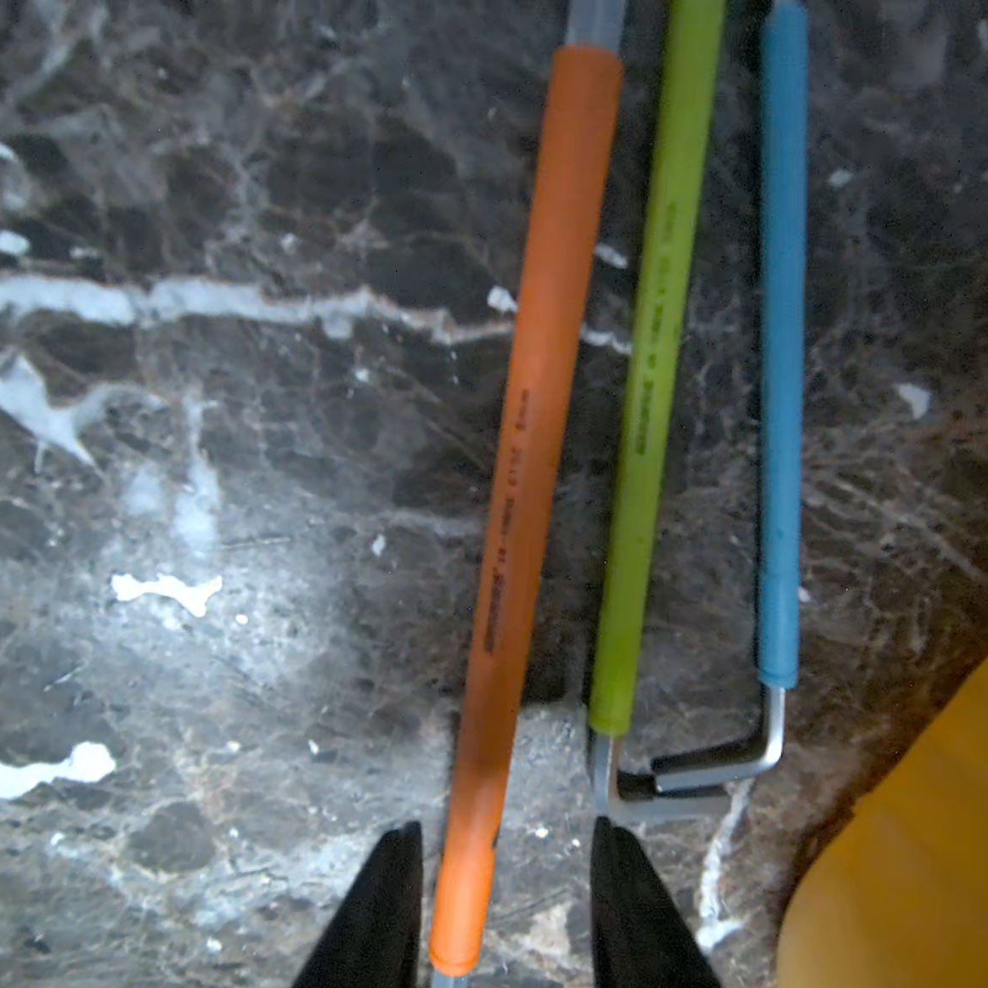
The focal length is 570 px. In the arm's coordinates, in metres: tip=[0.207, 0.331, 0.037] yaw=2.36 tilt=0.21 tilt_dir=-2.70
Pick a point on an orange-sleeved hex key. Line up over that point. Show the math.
Orange-sleeved hex key: at (584, 93)
Going straight down, the gripper lands at: (497, 784)
Offset right in the image: about 0.012 m
Offset up in the image: about 0.107 m
Image right, in the arm's axes = (cos(yaw), sin(yaw)) = (cos(2.36), sin(2.36)) = (-0.710, 0.704)
Image up, in the arm's axes = (-sin(yaw), cos(yaw)) = (-0.704, -0.710)
Move = offset right * image right + offset up * image up = 0.012 * (-0.710, 0.704) + 0.107 * (-0.704, -0.710) = (-0.084, -0.068) m
Target = tip + move = (0.207, 0.331) + (-0.084, -0.068) = (0.123, 0.263) m
Distance to move = sqrt((-0.084)^2 + (-0.068)^2) = 0.108 m
Lined up before the move (within 0.02 m)? 0.108 >= 0.02, so no
